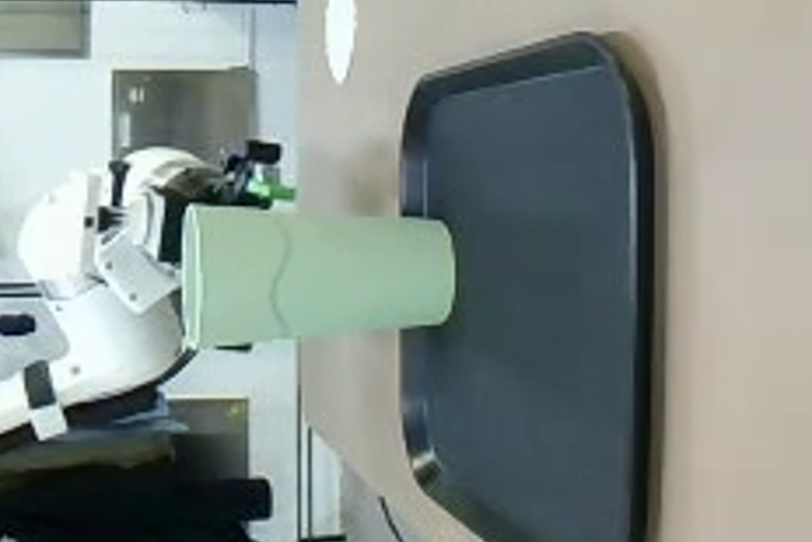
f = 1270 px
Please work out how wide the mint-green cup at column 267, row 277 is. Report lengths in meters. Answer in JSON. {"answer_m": 0.068}
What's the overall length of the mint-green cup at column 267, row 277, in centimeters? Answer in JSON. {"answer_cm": 16.2}
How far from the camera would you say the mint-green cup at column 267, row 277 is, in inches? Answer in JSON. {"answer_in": 28.6}
